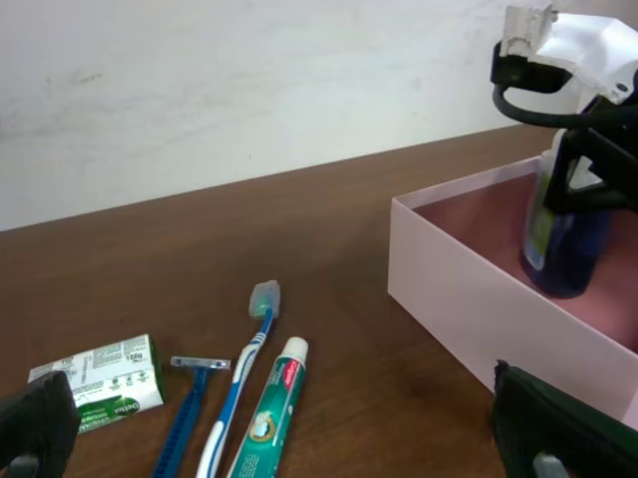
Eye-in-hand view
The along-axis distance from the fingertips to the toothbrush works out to 10 inches.
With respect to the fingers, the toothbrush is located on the left.
